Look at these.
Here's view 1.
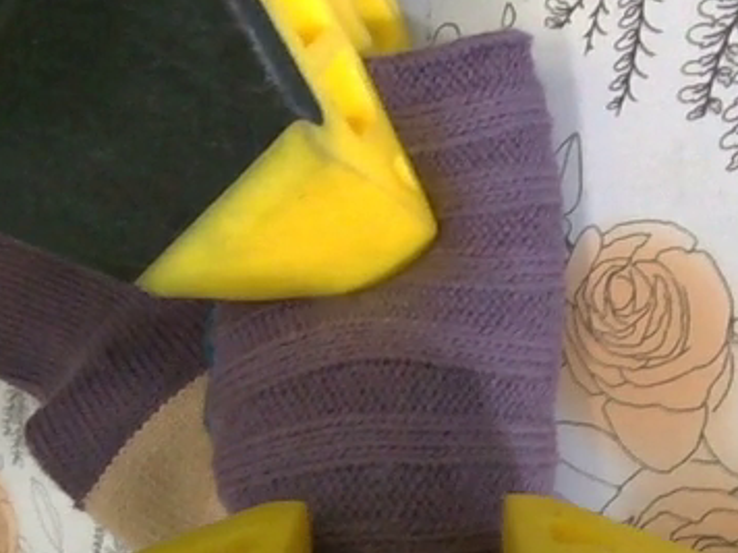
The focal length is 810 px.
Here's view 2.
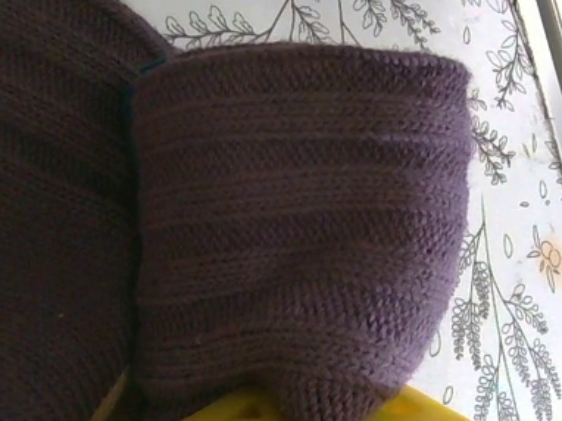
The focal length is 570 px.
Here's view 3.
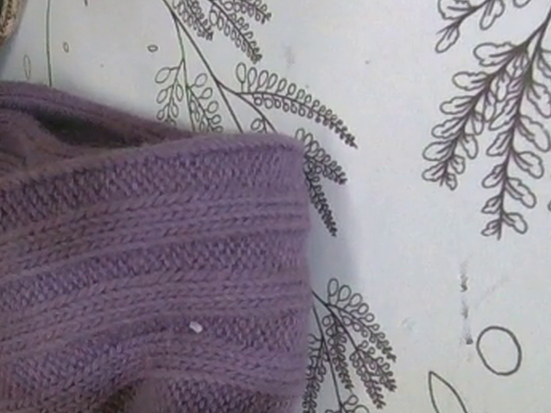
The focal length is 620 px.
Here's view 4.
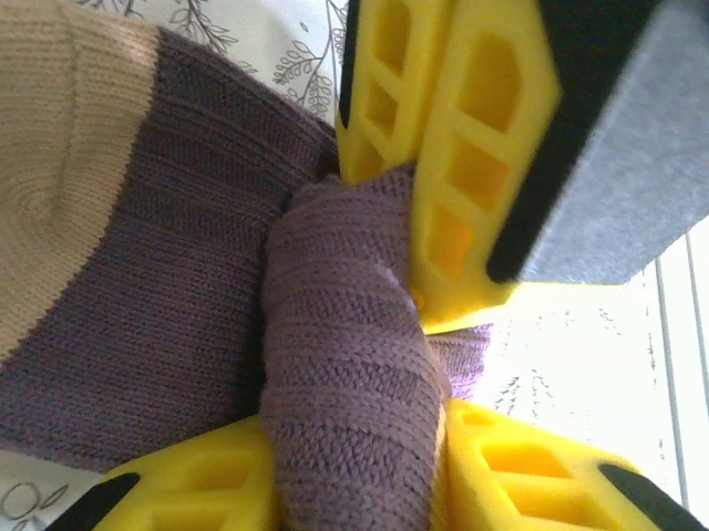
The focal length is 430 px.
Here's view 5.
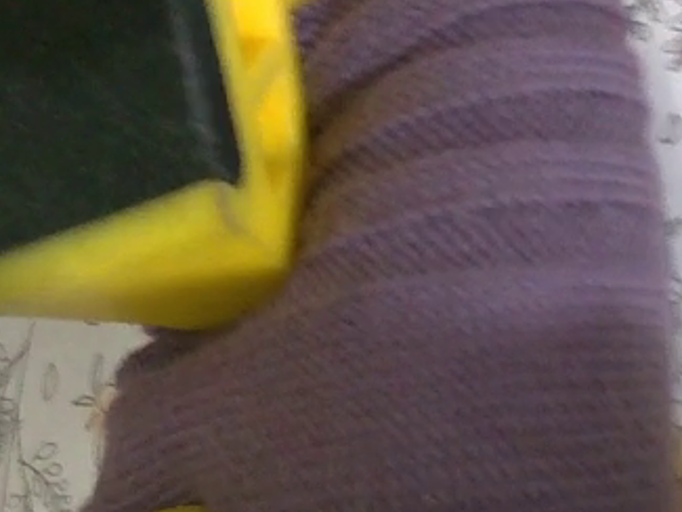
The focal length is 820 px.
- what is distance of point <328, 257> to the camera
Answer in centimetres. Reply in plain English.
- Point <328, 257> sits about 8.4 cm away.
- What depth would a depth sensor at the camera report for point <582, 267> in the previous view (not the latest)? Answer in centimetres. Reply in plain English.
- About 6.1 cm.
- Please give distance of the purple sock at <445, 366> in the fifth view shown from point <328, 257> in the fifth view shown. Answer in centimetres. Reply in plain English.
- About 1.7 cm, straight-line.
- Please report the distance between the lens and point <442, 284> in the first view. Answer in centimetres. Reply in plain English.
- Roughly 10.2 cm from the viewpoint.
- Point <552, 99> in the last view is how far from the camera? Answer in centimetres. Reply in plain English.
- Approximately 8.2 cm.
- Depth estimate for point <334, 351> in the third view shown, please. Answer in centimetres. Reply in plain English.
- 10.0 cm.
